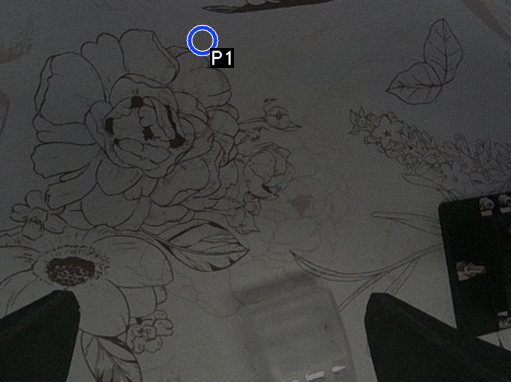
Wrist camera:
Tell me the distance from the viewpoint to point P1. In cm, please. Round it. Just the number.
27
